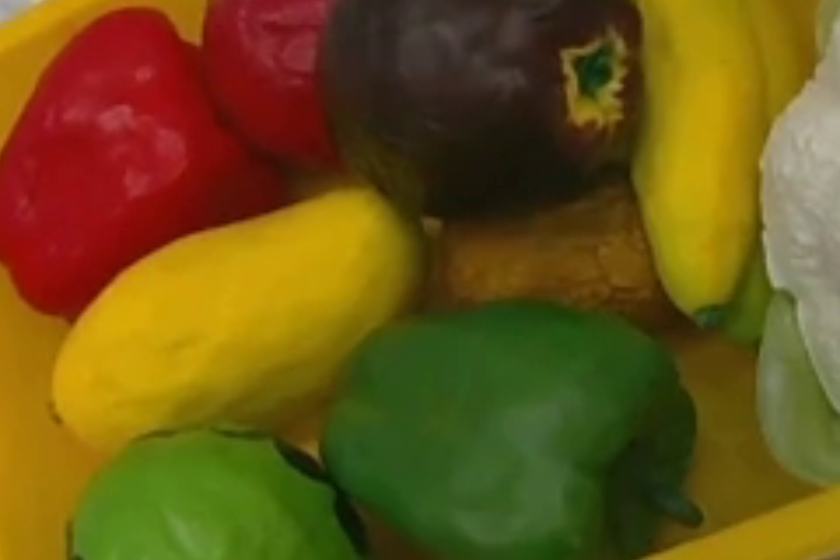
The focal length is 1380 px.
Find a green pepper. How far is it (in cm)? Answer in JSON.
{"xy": [516, 432], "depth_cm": 31.4}
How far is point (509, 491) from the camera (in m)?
0.31
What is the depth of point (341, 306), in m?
0.37
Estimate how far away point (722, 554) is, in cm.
29.7
